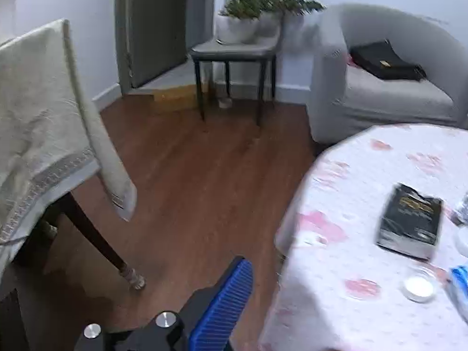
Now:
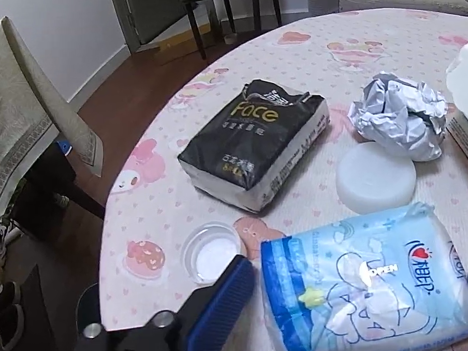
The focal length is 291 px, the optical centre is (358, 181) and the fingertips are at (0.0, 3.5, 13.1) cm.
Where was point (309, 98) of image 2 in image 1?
[438, 200]
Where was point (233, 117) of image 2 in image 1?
[405, 207]
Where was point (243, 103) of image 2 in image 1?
[404, 198]
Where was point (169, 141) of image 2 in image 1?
[335, 214]
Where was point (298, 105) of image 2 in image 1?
[435, 204]
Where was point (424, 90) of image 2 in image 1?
out of view
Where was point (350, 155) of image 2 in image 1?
[462, 231]
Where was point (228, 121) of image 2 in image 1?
[402, 209]
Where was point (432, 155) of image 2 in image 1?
out of view
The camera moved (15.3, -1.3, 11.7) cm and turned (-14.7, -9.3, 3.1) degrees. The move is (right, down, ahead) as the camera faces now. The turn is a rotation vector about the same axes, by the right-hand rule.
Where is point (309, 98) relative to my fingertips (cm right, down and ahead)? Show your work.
Same point in image 1: (438, 200)
Lens distortion: small
Corrected for the turn = (438, 200) rotated by (14.7, 9.3, -3.1) degrees = (493, 117)
Disparity in x = 493 − 309 = 184 px
Pixels from centre = 493 − 358 = 135 px
Depth = (focal length × move right − pixels from centre × move ahead) ÷ disparity = (291 × 15.3 − 135 × 11.7) ÷ 184 = (4452.3 − 1579.5) ÷ 184 = 2872.8 ÷ 184 = 15.6 cm
Right of the camera ≈ -2.7 cm
Down from the camera ≈ -4.6 cm
From the fingertips = (right, down, depth) − fingertips = (-2.7, -4.6, 15.6) − (0.0, 3.5, 13.1) = (-2.7, -8.1, 2.5) cm
Would closing now pinch that exact spot? no
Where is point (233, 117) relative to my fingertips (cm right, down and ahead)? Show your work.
Same point in image 1: (405, 207)
Lens distortion: noticeable, but triangulation still works here
Corrected for the turn = (405, 207) rotated by (14.7, 9.3, -3.1) degrees = (456, 127)
Disparity in x = 456 − 233 = 223 px
Pixels from centre = 456 − 358 = 98 px
Depth = (focal length × move right − pixels from centre × move ahead) ÷ disparity = (291 × 15.3 − 98 × 11.7) ÷ 223 = (4452.3 − 1146.6) ÷ 223 = 3305.7 ÷ 223 = 14.8 cm
Right of the camera ≈ -7.0 cm
Down from the camera ≈ -3.5 cm
From the fingertips = (right, down, depth) − fingertips = (-7.0, -3.5, 14.8) − (0.0, 3.5, 13.1) = (-7.0, -7.0, 1.7) cm
Would closing now pinch that exact spot? no
